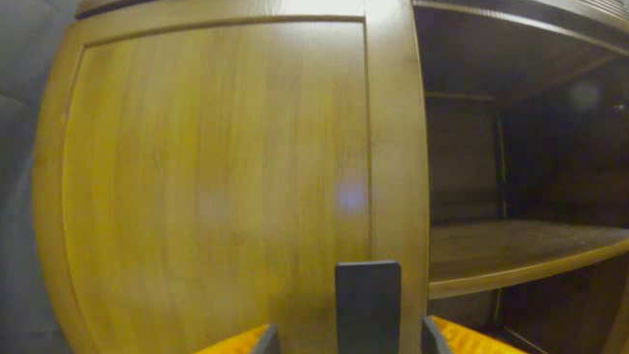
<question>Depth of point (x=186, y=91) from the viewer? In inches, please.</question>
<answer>6.9</answer>
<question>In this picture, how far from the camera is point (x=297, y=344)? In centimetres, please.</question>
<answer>16.2</answer>
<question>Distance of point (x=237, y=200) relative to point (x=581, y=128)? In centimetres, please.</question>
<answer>45.3</answer>
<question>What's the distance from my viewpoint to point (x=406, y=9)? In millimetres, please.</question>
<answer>178</answer>
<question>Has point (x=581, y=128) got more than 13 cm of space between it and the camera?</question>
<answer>yes</answer>
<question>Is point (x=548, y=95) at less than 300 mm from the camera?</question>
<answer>no</answer>
